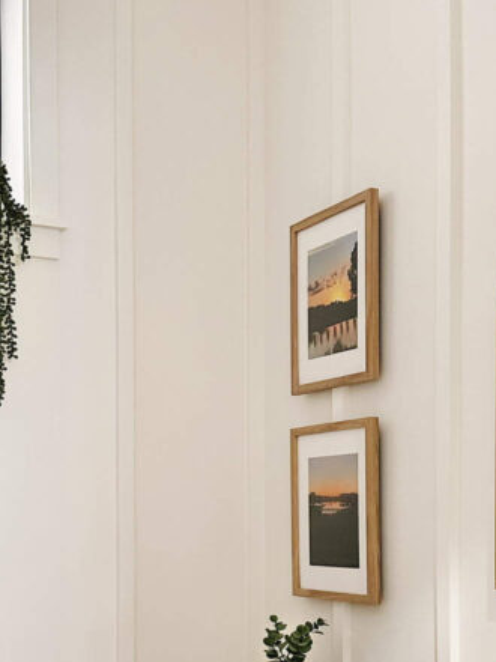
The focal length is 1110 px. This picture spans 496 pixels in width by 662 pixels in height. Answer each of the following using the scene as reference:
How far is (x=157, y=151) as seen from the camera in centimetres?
274

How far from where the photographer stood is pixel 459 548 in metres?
2.04

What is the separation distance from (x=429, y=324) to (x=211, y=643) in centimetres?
99

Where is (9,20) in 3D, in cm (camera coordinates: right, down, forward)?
(-57, -72, 274)

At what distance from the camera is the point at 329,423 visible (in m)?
2.43

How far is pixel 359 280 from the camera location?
7.70 feet

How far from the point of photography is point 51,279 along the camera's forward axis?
2.57 m

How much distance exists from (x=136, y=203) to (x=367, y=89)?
0.61 m

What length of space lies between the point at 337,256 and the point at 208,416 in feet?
1.74

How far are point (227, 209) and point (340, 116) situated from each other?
42 cm

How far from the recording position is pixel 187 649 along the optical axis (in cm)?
259

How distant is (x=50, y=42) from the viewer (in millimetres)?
2645

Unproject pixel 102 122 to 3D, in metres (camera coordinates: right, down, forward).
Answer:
(-0.34, -0.48, 2.69)

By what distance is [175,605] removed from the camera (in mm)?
2588

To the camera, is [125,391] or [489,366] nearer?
[489,366]

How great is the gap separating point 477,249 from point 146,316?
0.89 metres

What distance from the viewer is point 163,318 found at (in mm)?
2688

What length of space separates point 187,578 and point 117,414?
429mm

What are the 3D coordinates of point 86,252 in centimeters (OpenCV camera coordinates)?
(-38, -18, 262)
